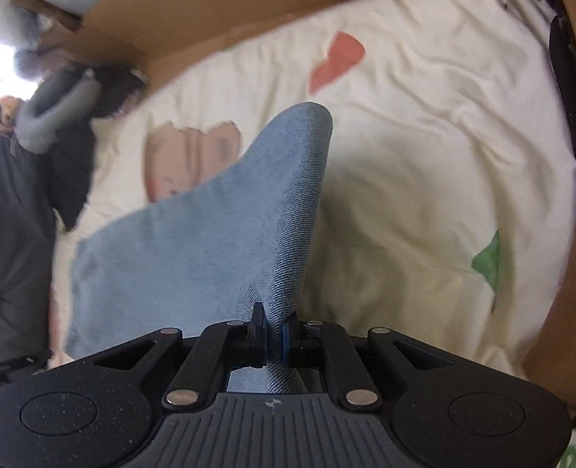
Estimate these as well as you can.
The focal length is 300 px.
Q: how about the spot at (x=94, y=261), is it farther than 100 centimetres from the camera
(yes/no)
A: No
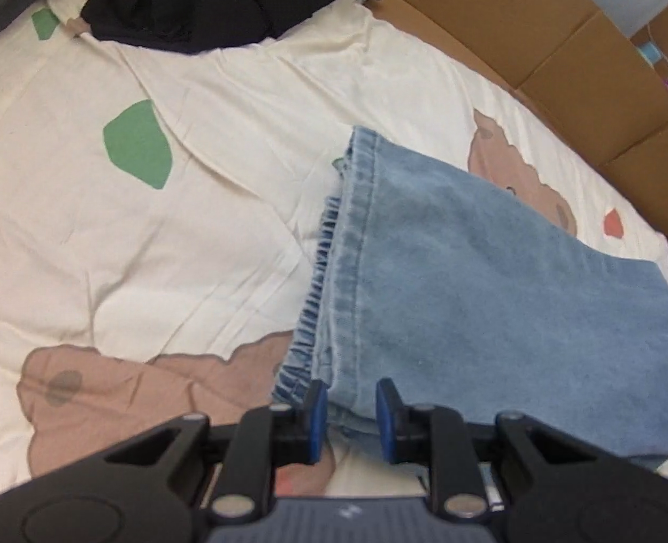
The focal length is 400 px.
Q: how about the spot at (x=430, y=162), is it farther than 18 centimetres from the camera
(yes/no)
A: Yes
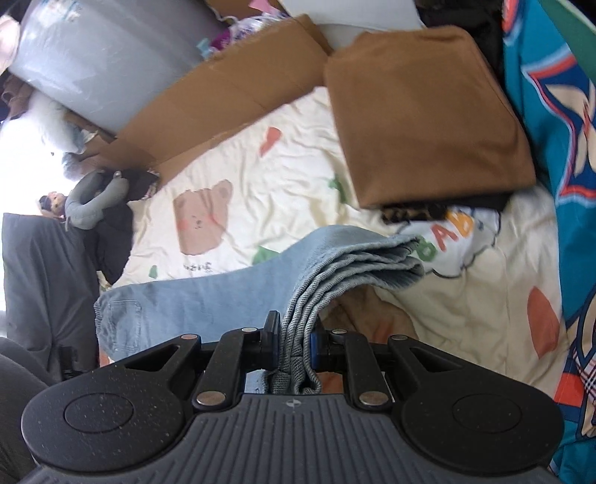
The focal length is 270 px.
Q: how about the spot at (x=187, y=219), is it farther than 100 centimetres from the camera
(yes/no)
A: No
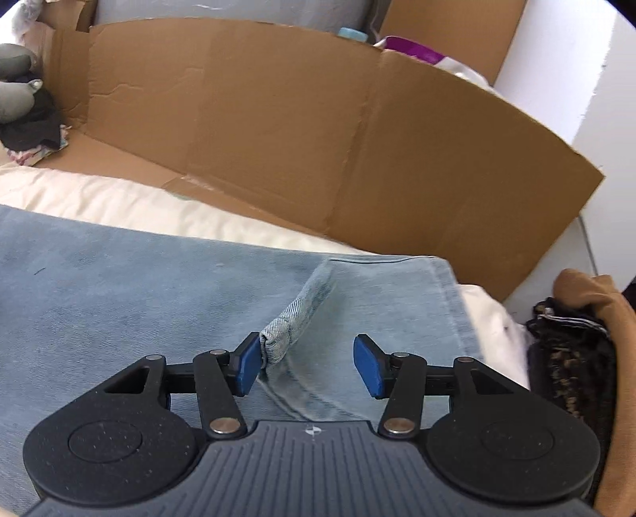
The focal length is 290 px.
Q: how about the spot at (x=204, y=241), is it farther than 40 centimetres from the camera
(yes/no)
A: No
